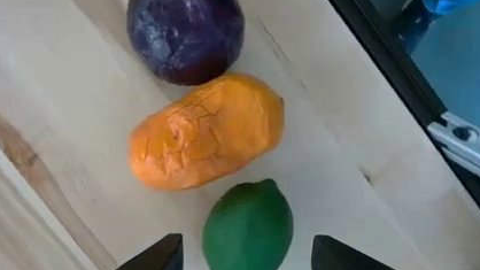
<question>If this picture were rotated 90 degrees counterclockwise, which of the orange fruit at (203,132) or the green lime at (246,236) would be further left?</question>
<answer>The orange fruit</answer>
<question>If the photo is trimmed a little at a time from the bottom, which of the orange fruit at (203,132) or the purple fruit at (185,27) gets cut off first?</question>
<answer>The orange fruit</answer>
